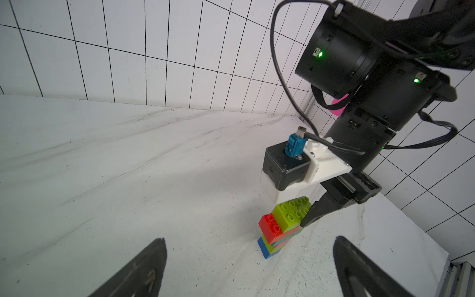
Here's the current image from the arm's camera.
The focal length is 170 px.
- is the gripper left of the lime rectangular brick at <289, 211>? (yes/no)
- yes
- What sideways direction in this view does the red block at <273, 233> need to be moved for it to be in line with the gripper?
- left
